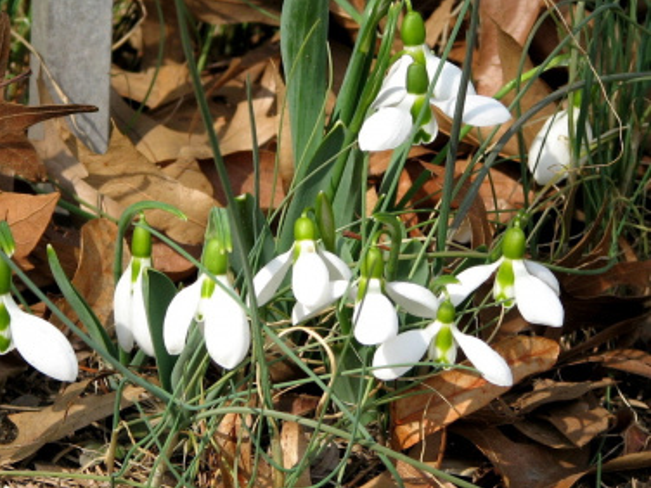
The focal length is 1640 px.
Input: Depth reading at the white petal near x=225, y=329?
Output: The white petal near x=225, y=329 sits about 45.5 cm away.
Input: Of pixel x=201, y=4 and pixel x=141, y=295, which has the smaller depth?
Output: Pixel x=141, y=295, by the look of it.
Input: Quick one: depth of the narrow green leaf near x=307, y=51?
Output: It's 52.4 cm away.
